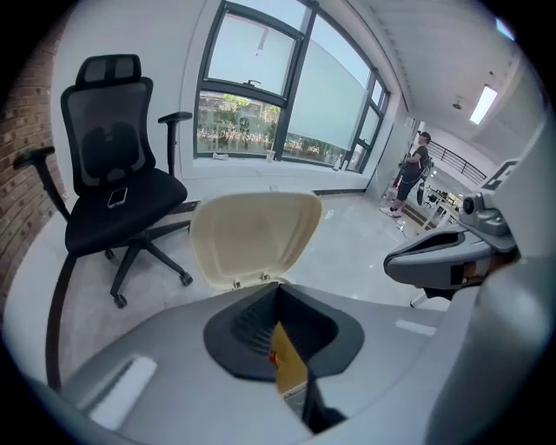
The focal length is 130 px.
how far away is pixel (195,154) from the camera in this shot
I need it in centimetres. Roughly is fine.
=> around 99 centimetres
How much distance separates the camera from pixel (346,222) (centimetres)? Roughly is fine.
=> around 146 centimetres
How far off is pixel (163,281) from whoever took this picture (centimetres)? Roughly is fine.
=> around 53 centimetres
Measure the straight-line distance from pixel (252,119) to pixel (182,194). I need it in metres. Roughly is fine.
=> around 1.16 metres
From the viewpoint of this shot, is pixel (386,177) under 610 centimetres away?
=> yes
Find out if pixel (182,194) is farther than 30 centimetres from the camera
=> yes
